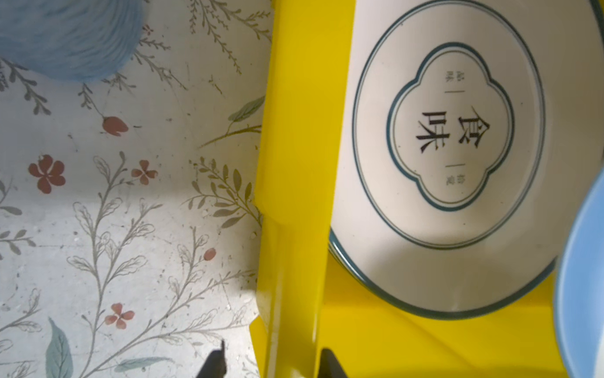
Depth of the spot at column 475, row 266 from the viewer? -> about 18.3 cm
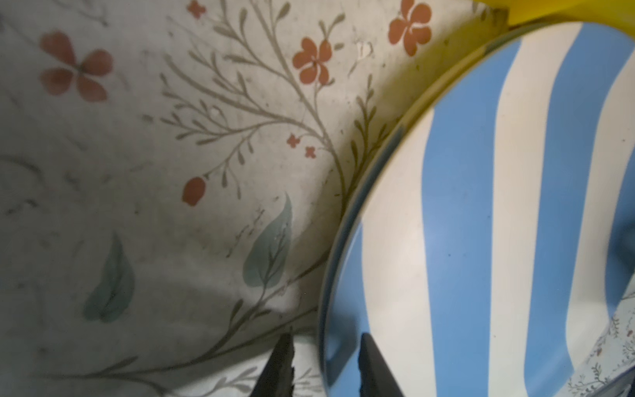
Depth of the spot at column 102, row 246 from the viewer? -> about 7.3 cm
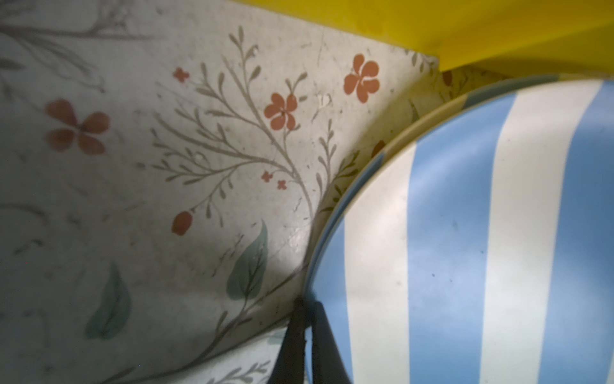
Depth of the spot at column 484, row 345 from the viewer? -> about 11.5 cm
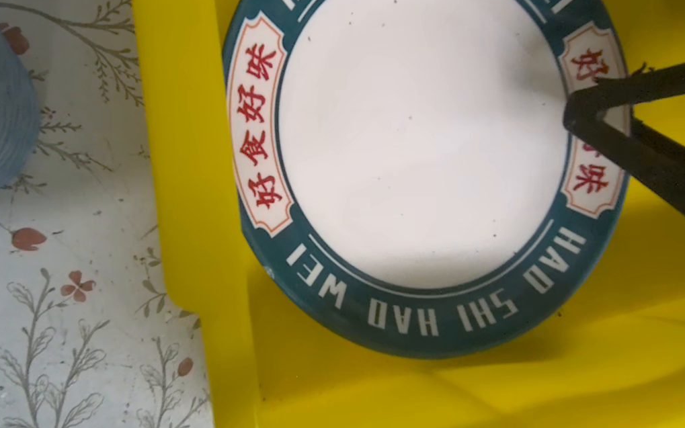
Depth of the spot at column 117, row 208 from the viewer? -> about 19.4 cm
